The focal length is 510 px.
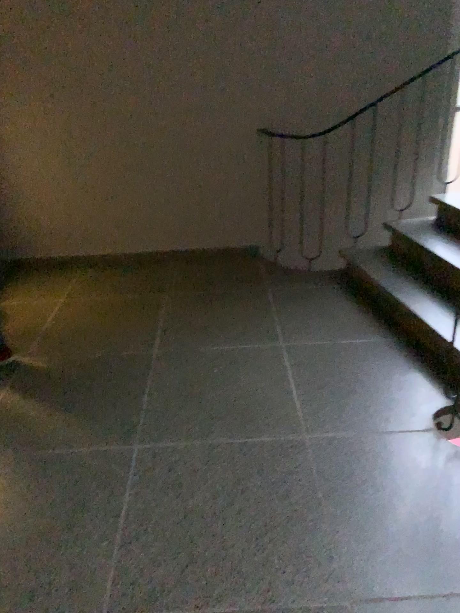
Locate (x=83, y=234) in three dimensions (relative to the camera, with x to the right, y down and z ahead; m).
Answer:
(-1.10, -0.49, 3.84)

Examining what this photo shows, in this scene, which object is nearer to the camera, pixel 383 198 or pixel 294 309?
pixel 294 309

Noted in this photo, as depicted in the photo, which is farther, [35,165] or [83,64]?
[35,165]

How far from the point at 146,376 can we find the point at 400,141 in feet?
8.28

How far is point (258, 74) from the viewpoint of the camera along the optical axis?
3428 millimetres

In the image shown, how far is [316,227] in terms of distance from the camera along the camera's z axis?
3.90m

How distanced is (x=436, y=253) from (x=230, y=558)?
2092 millimetres

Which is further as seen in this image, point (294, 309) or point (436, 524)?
point (294, 309)

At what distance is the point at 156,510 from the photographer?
1722mm

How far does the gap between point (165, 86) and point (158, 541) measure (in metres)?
2.87

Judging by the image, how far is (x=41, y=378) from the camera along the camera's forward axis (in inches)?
99.1

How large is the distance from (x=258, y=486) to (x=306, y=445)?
0.29 meters

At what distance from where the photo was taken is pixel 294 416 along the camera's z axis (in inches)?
85.0

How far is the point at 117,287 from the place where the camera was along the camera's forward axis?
3484 mm

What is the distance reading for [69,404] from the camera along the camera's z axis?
90.5 inches

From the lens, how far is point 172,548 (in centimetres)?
158

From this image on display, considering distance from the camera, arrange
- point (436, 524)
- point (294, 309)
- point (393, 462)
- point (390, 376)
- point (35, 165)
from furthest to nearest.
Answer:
point (35, 165) → point (294, 309) → point (390, 376) → point (393, 462) → point (436, 524)

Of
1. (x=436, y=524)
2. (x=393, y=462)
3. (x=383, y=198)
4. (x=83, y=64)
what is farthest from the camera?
(x=383, y=198)

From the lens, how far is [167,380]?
8.02ft

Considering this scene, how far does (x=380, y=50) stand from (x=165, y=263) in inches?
82.7

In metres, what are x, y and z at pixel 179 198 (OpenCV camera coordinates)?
(-0.36, -0.75, 3.76)

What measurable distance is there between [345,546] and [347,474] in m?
0.31

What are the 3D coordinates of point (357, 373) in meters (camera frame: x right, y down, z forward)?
(0.61, 0.35, 2.43)
